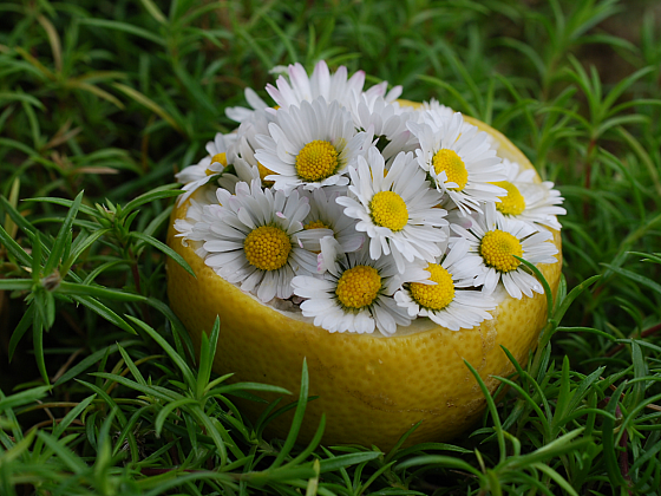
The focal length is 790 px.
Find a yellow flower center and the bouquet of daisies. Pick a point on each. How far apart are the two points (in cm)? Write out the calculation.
Yellow flower center: pixel (267, 248), depth ≈ 14.2 cm
Bouquet of daisies: pixel (366, 207), depth ≈ 13.7 cm
Offset across the image ≈ 1.9 cm
Depth offset = 14.2 - 13.7 = 0.5 cm
Straight-line distance = √(offset across the image² + depth offset²) = √(1.9² + 0.5²) = 2.0 cm
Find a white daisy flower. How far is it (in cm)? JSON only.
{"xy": [259, 240], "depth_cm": 14.2}
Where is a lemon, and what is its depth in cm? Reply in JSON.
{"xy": [359, 364], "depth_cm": 13.6}
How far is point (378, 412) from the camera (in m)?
0.140
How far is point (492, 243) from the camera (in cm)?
14.7
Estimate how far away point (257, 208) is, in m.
0.143
